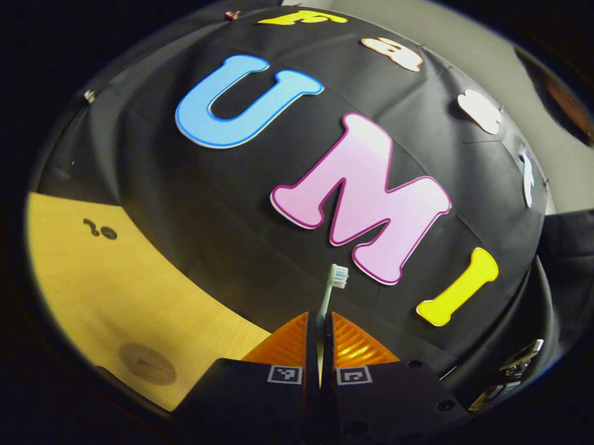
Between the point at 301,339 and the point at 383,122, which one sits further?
the point at 383,122

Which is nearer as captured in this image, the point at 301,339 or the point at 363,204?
the point at 301,339

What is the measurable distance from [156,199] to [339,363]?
537 mm

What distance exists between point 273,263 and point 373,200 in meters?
0.266

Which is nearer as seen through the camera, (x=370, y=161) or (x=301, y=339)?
(x=301, y=339)

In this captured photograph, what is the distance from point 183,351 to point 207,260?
0.248m

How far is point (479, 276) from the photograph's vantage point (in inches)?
15.55

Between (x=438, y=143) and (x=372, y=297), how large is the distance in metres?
0.496

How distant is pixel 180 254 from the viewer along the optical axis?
0.443 m

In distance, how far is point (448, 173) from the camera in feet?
1.302

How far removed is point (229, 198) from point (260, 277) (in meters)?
0.206

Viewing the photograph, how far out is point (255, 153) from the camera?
39.0cm

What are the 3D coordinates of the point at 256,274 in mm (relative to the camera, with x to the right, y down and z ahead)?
(-93, 131, 424)

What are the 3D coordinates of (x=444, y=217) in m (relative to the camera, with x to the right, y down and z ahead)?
(0.373, -0.019, 0.403)

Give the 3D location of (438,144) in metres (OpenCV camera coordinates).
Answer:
(0.369, -0.247, 0.393)

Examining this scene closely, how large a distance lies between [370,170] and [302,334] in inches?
15.49

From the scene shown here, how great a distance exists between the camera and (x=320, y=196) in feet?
1.307

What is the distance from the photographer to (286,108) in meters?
0.381

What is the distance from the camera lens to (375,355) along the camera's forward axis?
70 mm

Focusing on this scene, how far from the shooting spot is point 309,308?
0.428m

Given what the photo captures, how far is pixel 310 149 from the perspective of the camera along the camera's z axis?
391mm
